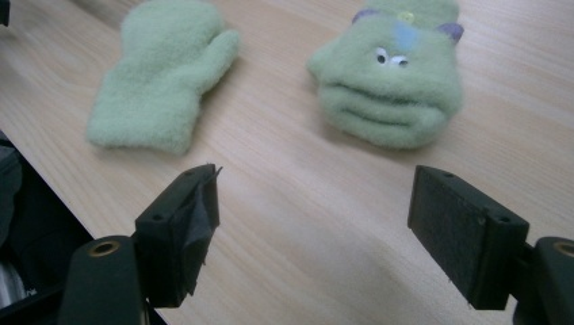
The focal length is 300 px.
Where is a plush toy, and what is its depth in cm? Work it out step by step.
Location: (383, 71)
Opposite edges: (312, 74), (456, 74)
Span in pixels = 456 - 312 = 144 px
Real span ≈ 7.3 cm
Depth = focal length · real span / span in pixels = 300 · 7.3 / 144 = 15.2 cm
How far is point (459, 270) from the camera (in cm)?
7.3
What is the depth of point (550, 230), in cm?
12.3
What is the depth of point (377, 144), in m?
0.148
